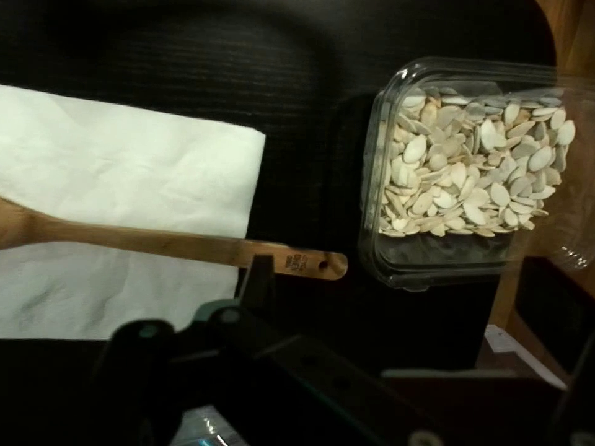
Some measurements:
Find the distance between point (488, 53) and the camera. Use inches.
12.5
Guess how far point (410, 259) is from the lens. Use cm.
30.7
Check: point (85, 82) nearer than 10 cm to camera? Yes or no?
No
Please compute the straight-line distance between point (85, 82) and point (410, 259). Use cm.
22.9
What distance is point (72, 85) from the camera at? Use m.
0.265
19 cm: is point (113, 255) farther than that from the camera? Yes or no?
Yes
